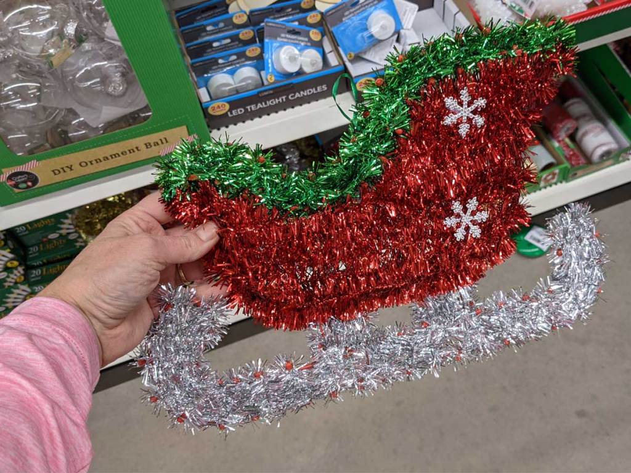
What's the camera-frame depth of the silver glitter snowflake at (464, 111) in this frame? 70.9 cm.
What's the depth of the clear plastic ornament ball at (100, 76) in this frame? 78.7 cm.
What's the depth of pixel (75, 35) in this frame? 76.8 cm.
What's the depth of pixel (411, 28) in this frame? 88.1 cm.
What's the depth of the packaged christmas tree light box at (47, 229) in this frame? 104.0 cm.
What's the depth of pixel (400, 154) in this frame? 71.7 cm.
